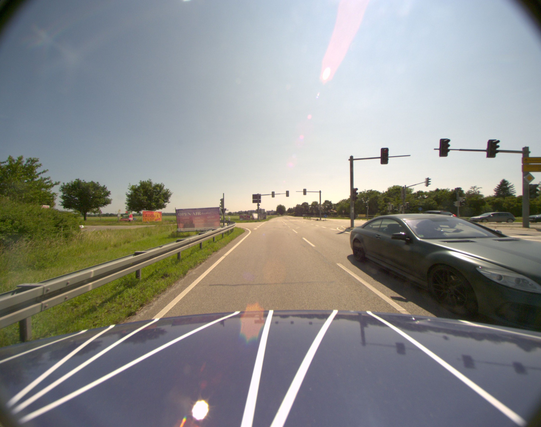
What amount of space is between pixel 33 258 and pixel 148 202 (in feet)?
152

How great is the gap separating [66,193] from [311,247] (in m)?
74.5

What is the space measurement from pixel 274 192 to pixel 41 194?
35.0m

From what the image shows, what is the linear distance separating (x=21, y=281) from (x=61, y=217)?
9.95 metres

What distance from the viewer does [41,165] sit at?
1457 cm

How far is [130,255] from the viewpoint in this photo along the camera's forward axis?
8601 mm

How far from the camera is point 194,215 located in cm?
1470

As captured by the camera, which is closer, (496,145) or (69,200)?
(496,145)

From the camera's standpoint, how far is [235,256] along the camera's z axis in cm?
746

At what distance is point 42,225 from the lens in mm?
10181

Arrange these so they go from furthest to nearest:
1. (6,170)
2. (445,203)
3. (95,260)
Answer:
(445,203), (6,170), (95,260)

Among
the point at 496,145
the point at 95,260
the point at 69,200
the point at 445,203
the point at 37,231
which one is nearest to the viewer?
the point at 95,260

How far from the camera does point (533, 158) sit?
14913 millimetres

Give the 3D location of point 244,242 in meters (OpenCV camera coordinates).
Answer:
(-1.56, 1.54, 10.94)

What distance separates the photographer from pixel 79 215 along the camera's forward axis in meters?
16.3

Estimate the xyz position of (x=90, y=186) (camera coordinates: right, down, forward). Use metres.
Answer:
(-51.63, -8.16, 54.06)

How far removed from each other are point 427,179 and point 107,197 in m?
79.6

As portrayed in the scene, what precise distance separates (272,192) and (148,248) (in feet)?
110

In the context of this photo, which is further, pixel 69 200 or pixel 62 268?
pixel 69 200

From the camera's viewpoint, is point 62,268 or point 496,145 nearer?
point 62,268

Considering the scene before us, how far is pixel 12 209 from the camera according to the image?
8.93 m

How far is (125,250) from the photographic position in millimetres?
10007

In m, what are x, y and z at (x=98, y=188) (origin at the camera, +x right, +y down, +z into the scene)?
(-51.82, -8.03, 56.97)
